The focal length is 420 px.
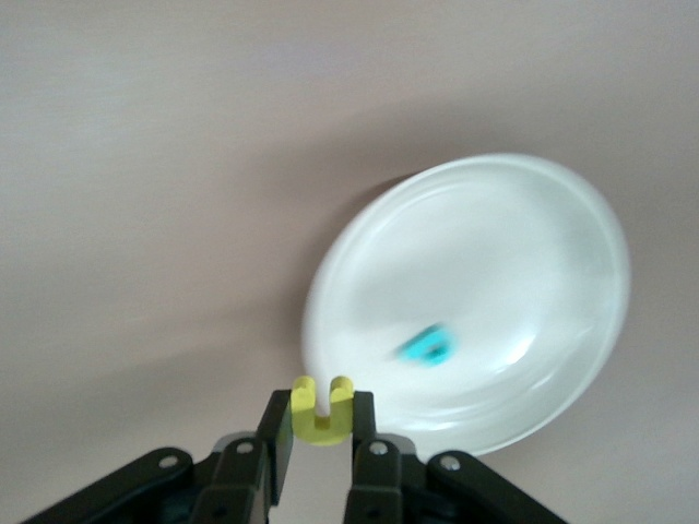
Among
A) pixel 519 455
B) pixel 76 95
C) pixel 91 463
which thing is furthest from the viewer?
pixel 519 455

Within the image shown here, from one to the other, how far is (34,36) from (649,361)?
17.03 inches

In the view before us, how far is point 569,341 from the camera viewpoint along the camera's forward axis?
28.4cm

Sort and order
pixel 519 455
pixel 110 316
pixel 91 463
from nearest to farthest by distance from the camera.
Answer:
pixel 110 316, pixel 91 463, pixel 519 455

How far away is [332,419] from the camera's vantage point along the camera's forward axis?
6.01 inches

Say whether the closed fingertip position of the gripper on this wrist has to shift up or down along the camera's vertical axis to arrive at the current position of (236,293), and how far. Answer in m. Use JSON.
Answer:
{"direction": "up", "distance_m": 0.042}

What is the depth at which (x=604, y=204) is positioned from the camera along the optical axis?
0.888 ft

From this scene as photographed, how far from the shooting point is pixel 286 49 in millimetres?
215

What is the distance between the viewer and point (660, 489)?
36.3 centimetres

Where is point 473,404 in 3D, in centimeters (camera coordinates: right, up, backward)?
(8.4, -9.8, -29.3)

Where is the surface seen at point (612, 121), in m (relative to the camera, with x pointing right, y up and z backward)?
(0.158, 0.087, -0.255)

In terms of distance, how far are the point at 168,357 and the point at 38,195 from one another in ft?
0.367

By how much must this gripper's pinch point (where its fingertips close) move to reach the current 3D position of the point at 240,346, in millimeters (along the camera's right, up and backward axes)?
(-58, 9, -96)

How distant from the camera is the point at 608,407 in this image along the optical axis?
325 millimetres

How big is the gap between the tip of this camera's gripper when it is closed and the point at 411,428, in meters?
0.142

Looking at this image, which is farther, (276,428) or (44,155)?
(44,155)

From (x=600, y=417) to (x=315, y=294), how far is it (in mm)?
255

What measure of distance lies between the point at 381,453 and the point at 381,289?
14.6 centimetres

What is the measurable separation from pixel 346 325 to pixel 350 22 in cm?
16.6

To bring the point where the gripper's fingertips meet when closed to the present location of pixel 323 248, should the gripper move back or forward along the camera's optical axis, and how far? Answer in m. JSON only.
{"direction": "forward", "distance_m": 0.085}

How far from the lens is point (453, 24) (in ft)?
0.735

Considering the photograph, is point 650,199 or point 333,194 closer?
point 333,194

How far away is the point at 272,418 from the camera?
137 mm

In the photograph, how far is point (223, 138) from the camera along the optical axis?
223 millimetres

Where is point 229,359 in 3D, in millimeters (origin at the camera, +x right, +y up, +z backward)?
(-76, -59, -261)

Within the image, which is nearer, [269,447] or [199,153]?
[269,447]

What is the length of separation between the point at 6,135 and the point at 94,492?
19.3cm
